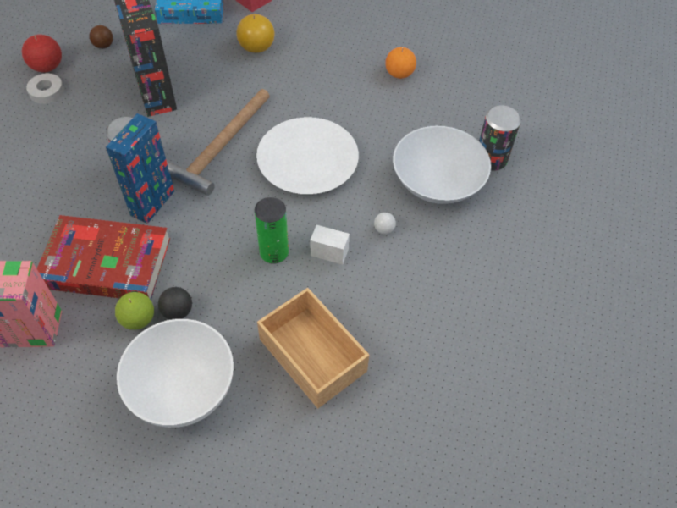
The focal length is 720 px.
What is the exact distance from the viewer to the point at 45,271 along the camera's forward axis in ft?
4.090

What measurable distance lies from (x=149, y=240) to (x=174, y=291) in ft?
0.449

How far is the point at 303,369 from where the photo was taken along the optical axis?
1.188 meters

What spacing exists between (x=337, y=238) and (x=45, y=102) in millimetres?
716

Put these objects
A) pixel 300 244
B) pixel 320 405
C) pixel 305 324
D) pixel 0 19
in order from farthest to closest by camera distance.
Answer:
pixel 0 19, pixel 300 244, pixel 305 324, pixel 320 405

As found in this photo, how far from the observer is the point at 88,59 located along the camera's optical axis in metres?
1.594

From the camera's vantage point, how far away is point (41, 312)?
1147mm

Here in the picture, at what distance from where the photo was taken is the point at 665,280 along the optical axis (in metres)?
1.304

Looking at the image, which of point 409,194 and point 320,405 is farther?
point 409,194

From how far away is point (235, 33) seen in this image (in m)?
1.653

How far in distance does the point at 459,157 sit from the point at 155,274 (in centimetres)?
62.7

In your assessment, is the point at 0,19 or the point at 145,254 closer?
the point at 145,254

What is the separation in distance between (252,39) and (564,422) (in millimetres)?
1001

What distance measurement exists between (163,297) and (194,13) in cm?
76.2

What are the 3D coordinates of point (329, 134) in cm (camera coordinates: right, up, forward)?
(-1.8, 24.3, 146.9)

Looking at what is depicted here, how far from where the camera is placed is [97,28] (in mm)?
1576

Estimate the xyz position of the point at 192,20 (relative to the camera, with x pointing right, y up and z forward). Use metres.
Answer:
(-0.335, 0.536, 1.661)

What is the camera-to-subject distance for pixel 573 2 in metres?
1.742

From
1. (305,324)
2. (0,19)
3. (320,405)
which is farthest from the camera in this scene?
(0,19)

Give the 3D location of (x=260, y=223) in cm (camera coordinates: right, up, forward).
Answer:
(-13.1, 5.0, 121.0)

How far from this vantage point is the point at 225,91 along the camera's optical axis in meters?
1.547

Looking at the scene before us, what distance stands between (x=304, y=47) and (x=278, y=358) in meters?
0.777

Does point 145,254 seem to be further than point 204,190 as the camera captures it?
No
